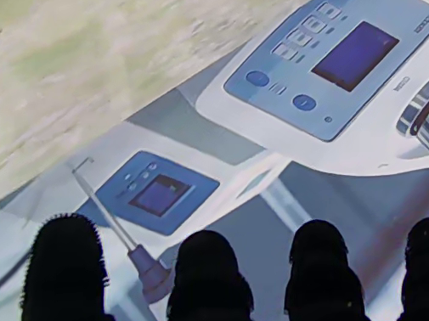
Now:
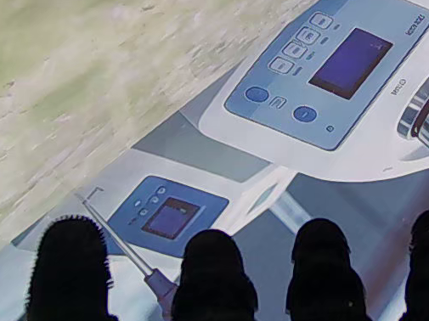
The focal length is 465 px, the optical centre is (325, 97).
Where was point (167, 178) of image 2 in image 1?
[159, 155]
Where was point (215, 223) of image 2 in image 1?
[204, 205]
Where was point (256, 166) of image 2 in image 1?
[250, 150]
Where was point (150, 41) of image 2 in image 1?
[150, 6]
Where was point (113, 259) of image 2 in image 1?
[101, 236]
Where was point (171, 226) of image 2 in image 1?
[159, 202]
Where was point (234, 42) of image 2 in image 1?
[238, 22]
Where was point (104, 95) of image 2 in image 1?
[98, 59]
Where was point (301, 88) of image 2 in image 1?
[303, 76]
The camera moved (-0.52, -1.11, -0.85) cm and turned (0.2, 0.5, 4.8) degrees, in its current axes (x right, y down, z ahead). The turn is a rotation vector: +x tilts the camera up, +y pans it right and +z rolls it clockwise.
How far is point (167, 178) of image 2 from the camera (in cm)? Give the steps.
In image 1: (159, 155)
Lens distortion: small
Without the rotation = (159, 155) rotated by (-0.2, -0.5, -4.8) degrees = (160, 171)
Shift in x = 160 − 167 = -7 px, too small to triangulate
Depth by eye ≈ 56.2 cm
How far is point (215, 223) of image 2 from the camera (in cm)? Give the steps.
In image 1: (204, 205)
Lens distortion: small
Without the rotation = (204, 205) rotated by (-0.2, -0.5, -4.8) degrees = (209, 217)
Shift in x = 209 − 215 = -6 px, too small to triangulate
Depth by eye ≈ 55.6 cm
